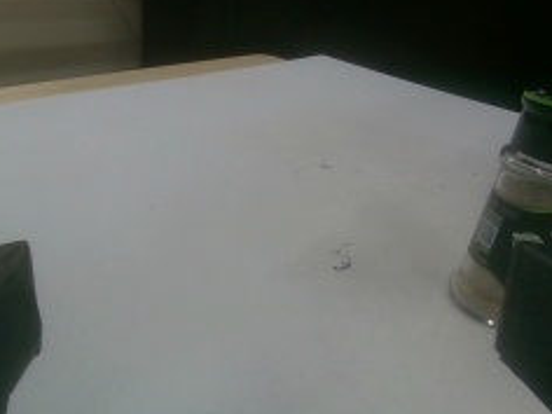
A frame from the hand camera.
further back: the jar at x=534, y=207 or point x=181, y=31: point x=181, y=31
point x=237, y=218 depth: 11.9 inches
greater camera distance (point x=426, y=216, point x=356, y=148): point x=356, y=148
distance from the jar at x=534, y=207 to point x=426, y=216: 4.5 inches
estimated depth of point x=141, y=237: 10.5 inches
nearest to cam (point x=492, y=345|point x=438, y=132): point x=492, y=345
